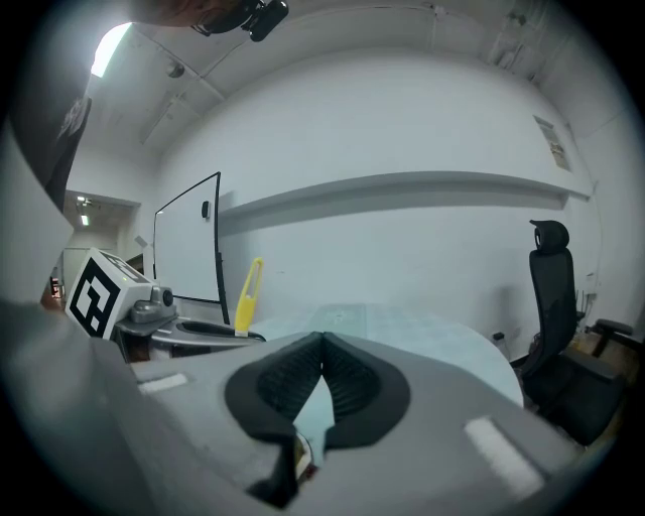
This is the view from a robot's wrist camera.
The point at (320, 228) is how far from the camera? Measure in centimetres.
102.1 centimetres, roughly.
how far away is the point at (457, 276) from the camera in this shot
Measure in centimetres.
About 78.7 centimetres.
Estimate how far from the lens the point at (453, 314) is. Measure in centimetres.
Roughly 78.6 centimetres.
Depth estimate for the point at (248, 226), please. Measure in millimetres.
It's about 1180 millimetres away.
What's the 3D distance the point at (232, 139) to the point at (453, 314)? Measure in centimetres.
It's about 225.1 centimetres.
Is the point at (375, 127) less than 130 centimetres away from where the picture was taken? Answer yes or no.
yes
